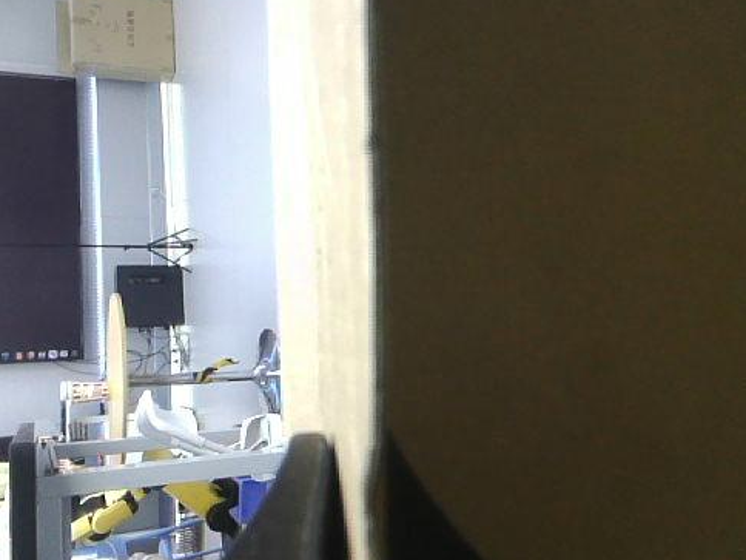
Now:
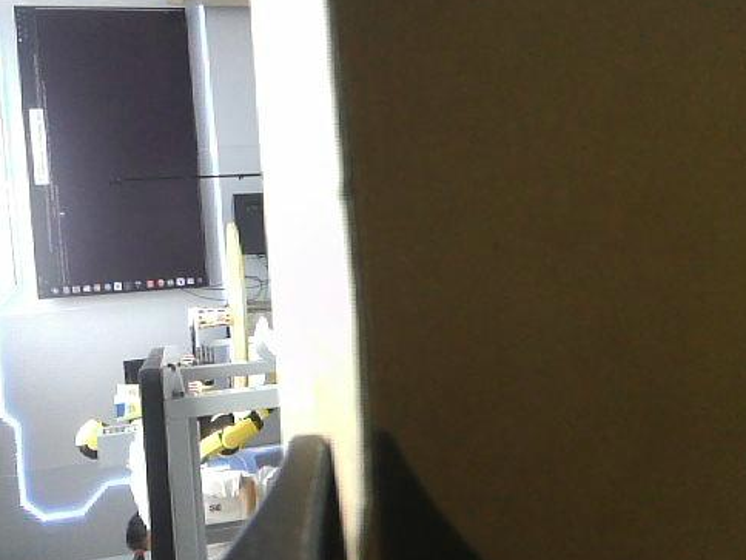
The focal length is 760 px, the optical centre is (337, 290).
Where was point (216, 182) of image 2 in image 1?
[99, 252]
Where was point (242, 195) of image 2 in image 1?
[126, 266]
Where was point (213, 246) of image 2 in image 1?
[91, 317]
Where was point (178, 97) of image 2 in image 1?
[63, 165]
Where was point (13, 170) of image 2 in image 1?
out of view
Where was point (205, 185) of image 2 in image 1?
[87, 255]
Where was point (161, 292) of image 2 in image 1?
[30, 365]
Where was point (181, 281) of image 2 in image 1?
[53, 354]
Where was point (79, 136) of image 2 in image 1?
out of view
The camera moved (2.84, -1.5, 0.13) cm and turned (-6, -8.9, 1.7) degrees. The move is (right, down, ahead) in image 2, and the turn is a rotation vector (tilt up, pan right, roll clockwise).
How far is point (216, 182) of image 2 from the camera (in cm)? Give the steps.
Match in image 1: (99, 252)
Lens distortion: small
Corrected for the turn = (99, 252) rotated by (6, 8.9, -1.7) degrees = (220, 179)
Disparity in x = 220 − 216 = 4 px, too small to triangulate
Depth by eye ≈ 516.4 cm
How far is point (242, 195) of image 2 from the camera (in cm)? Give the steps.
Match in image 1: (126, 266)
Lens distortion: small
Corrected for the turn = (126, 266) rotated by (6, 8.9, -1.7) degrees = (246, 192)
Disparity in x = 246 − 242 = 4 px, too small to triangulate
Depth by eye ≈ 507.0 cm
